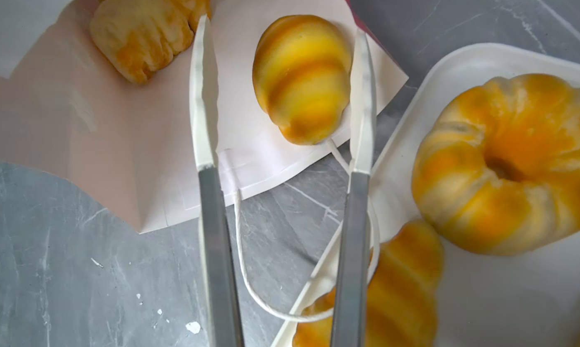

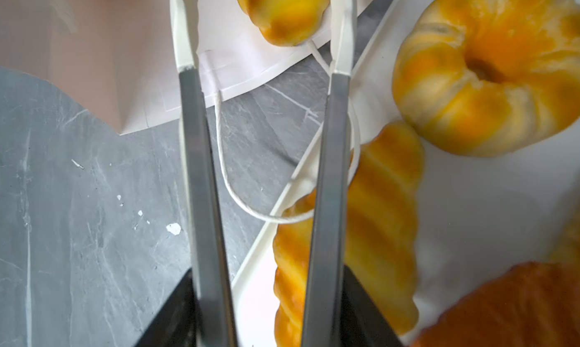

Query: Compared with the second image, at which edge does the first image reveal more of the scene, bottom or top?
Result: top
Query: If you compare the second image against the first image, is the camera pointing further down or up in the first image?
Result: up
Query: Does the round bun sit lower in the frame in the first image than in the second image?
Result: yes
